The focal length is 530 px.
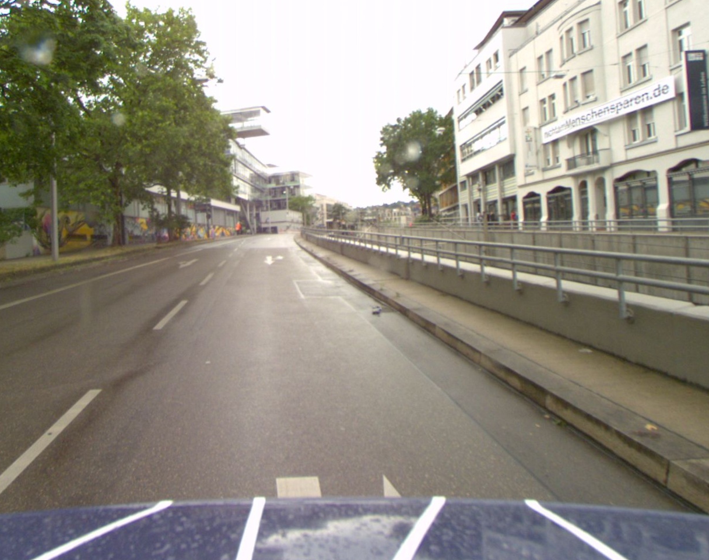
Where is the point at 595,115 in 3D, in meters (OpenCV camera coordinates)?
(15.03, -10.85, 36.98)

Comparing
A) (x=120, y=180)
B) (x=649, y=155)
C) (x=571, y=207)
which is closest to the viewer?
(x=120, y=180)

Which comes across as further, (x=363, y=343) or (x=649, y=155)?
(x=649, y=155)

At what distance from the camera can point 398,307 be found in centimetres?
947

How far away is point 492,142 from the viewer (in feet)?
176

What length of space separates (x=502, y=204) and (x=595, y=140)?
15.3 metres

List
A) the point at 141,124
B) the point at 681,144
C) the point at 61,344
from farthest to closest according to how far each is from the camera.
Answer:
the point at 681,144
the point at 141,124
the point at 61,344

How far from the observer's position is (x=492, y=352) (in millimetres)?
6441

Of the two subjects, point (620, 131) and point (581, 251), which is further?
point (620, 131)

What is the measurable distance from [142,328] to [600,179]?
36.5 m

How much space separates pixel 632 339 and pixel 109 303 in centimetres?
1013

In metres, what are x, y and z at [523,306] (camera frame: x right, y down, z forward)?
(1.97, 0.30, 7.09)

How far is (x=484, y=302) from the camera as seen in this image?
8.22 metres

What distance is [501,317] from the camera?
7739 mm

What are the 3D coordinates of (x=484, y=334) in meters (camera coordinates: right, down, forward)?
(1.55, 0.67, 7.27)

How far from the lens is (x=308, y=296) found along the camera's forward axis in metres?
12.0

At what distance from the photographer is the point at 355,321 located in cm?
903

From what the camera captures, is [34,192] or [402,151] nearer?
[34,192]

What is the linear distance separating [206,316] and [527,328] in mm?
5408

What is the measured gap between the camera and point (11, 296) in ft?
41.6

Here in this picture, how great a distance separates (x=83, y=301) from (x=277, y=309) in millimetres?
5165

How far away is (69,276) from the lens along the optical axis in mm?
17610

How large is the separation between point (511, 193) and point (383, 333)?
156ft
